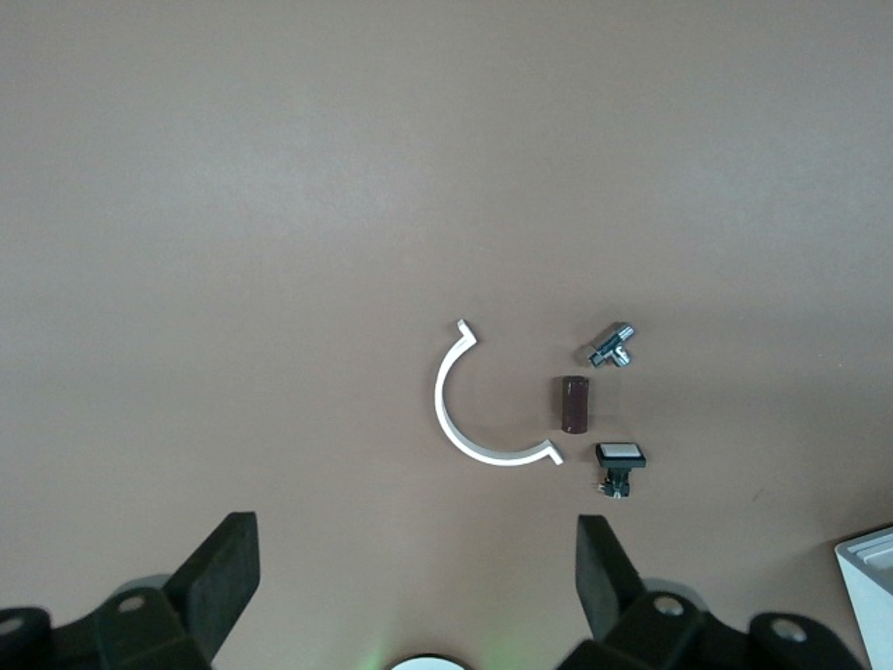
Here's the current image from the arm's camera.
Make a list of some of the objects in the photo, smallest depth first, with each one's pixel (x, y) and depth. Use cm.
metal pipe tee fitting: [609, 348]; 60.0 cm
dark brown cylinder: [575, 388]; 60.5 cm
white curved plastic part: [544, 450]; 62.3 cm

